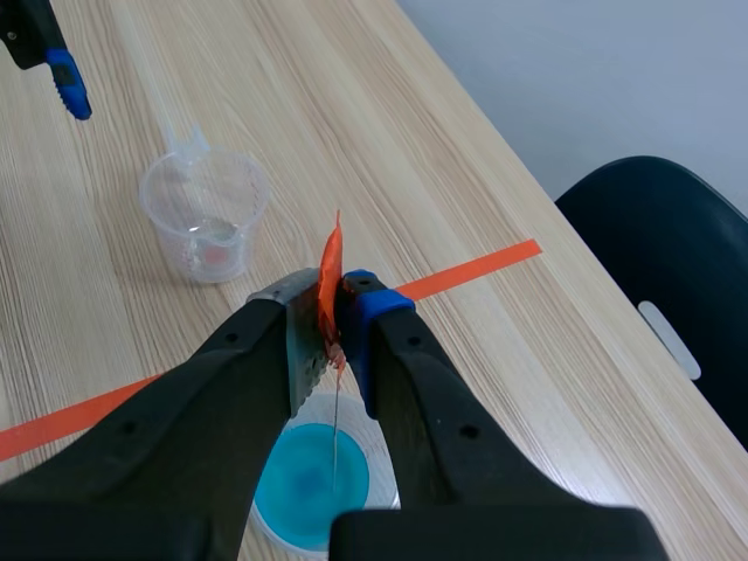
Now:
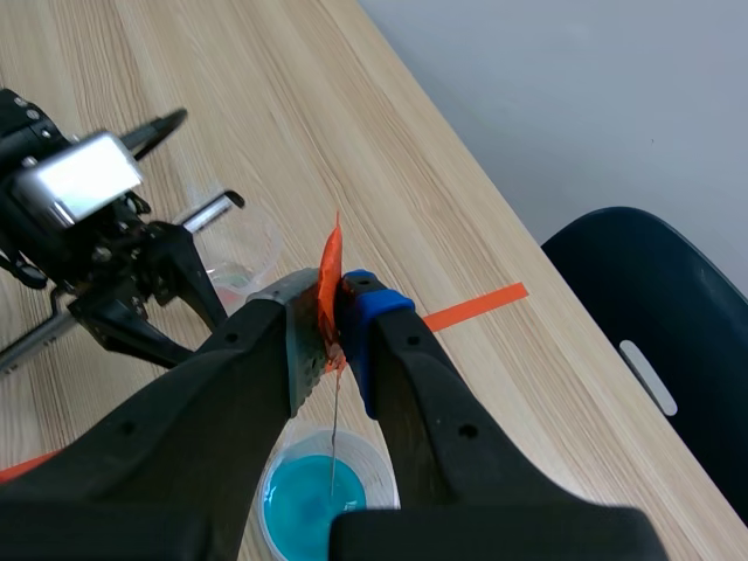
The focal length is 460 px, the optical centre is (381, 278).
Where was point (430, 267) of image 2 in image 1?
[435, 222]
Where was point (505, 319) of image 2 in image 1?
[517, 278]
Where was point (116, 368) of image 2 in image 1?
[91, 333]
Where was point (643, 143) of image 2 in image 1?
[660, 95]
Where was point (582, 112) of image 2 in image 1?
[595, 63]
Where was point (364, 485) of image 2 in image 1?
[366, 455]
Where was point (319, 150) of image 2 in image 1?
[312, 99]
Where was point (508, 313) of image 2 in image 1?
[521, 272]
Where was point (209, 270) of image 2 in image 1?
[193, 228]
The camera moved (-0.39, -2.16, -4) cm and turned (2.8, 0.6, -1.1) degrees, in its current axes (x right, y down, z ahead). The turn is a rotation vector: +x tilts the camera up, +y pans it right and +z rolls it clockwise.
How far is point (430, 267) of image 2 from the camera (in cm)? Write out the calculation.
Match in image 1: (435, 222)
Lens distortion: small
With the camera's turn undone = (435, 222) rotated by (-2.8, -0.6, 1.1) degrees = (431, 246)
Disparity in y = 246 − 267 = -21 px
Pixels from centre = 246 − 278 = -32 px
Depth = (focal length × move down − pixels from centre × move ahead) ÷ disparity = (460 × (-2.16) − (-32) × (-4)) ÷ (-21) = (-993.6 − 128) ÷ (-21) = -1121.6 ÷ (-21) = 53.4 cm
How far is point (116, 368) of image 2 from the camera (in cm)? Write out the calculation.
Match in image 1: (91, 333)
Lens distortion: small
With the camera's turn undone = (91, 333) rotated by (-2.8, -0.6, 1.1) degrees = (81, 351)
Disparity in x = 81 − 116 = -35 px
Pixels from centre = 81 − 381 = -300 px
Depth = (focal length × move right − pixels from centre × move ahead) ÷ disparity = (460 × (-0.39) − (-300) × (-4)) ÷ (-35) = (-179.4 − 1200) ÷ (-35) = -1379.4 ÷ (-35) = 39.4 cm
